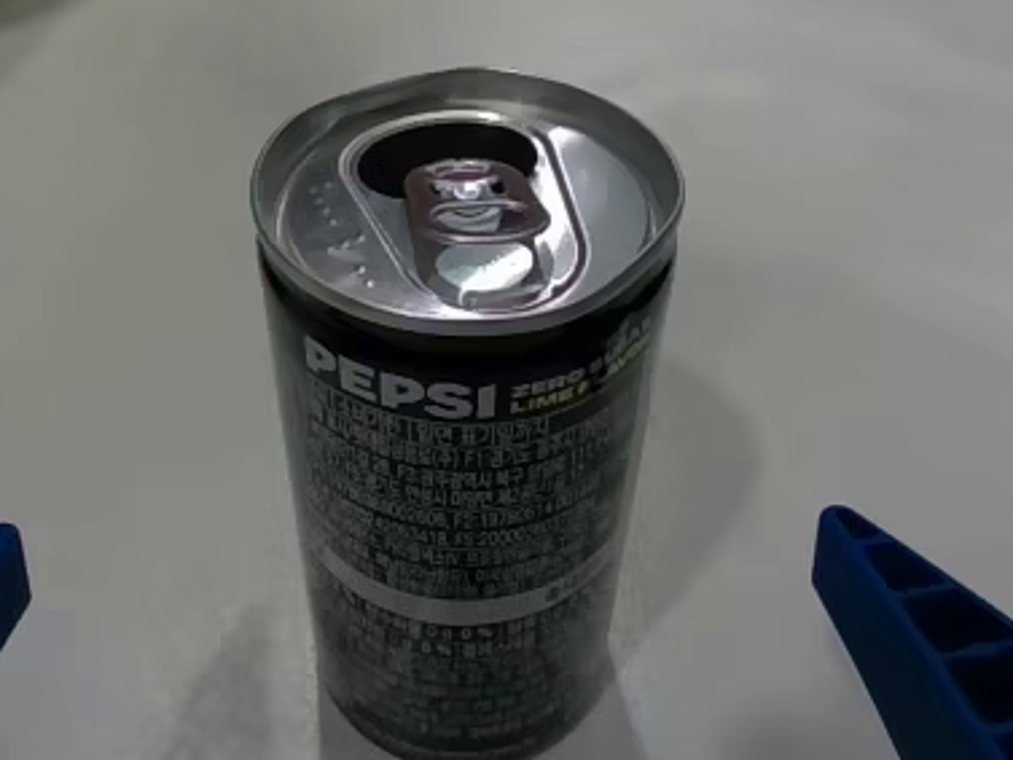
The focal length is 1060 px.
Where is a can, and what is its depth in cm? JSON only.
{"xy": [463, 331], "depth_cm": 11.3}
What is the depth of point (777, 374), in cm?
24.6
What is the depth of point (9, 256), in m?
0.284
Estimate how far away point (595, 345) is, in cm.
11.9
